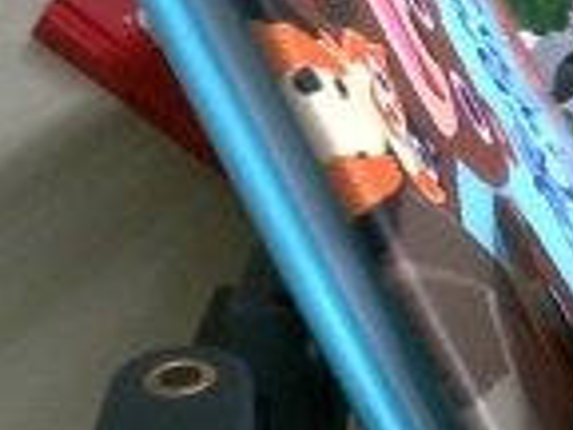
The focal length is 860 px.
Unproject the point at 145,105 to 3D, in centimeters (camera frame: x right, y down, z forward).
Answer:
(-3.8, -3.0, 24.0)

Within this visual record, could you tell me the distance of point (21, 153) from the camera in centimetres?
22.3

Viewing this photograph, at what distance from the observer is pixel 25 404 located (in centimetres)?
20.6

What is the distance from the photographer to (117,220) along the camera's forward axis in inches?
9.10

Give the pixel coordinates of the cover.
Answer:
[387,101]

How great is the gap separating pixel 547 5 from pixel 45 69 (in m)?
0.20

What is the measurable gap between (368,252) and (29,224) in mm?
168

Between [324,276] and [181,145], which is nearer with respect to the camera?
[324,276]

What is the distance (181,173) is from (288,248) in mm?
184

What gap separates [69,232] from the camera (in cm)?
22.3

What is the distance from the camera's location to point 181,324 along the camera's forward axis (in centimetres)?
23.1

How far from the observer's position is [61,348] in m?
0.21

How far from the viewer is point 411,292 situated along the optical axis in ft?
0.21

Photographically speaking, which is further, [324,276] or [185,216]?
[185,216]

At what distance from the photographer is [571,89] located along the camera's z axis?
296 mm

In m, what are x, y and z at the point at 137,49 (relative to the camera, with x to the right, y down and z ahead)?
(-0.040, -0.045, 0.237)

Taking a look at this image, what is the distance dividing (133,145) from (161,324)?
49mm

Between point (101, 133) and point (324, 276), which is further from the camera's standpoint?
point (101, 133)
